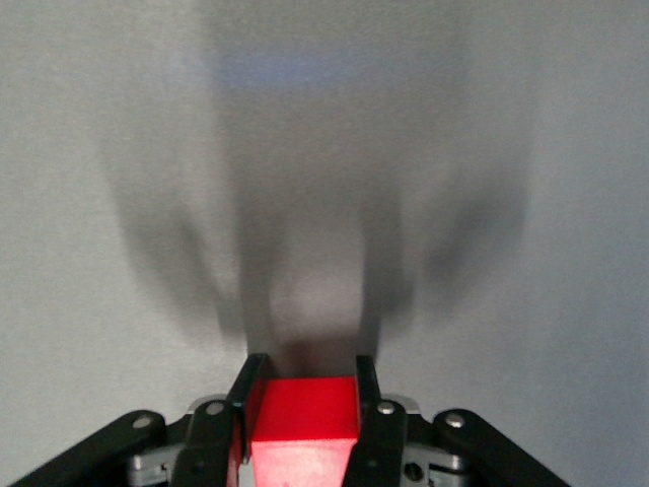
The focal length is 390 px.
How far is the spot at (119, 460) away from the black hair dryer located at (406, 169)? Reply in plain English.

I'd need a view that shows the black hair dryer, and this one doesn't.

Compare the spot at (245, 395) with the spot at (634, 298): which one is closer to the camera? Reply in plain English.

It looks like the spot at (245, 395) is nearer.

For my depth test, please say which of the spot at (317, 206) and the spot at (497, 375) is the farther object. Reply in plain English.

The farther one is the spot at (497, 375).

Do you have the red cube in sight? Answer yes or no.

Yes.

